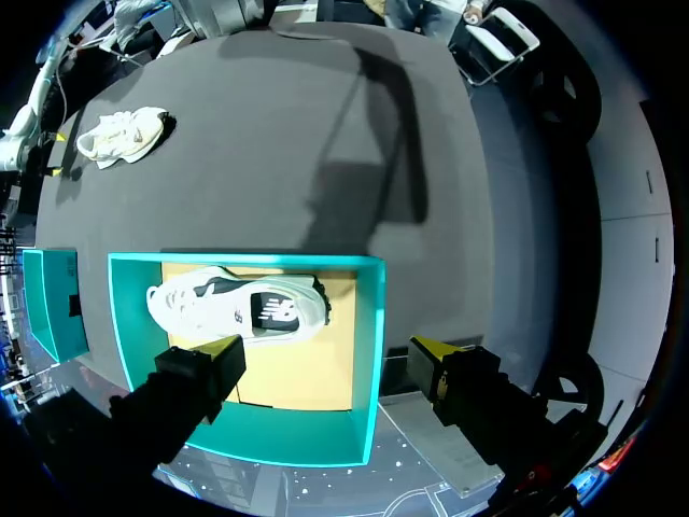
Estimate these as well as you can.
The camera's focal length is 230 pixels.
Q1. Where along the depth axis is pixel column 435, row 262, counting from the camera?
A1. 37.2cm.

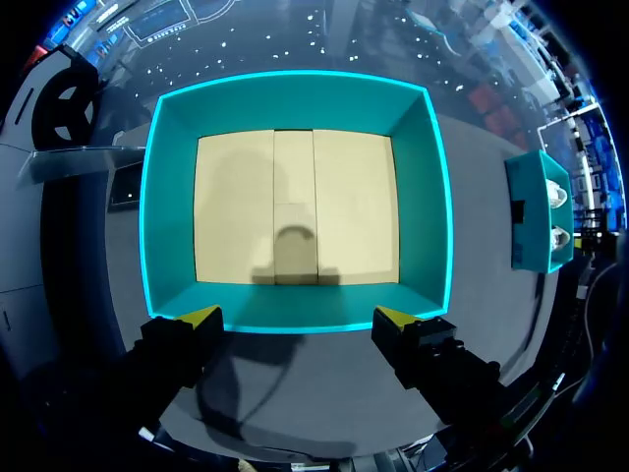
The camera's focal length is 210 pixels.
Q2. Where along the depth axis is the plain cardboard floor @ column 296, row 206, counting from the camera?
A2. 33.1cm.

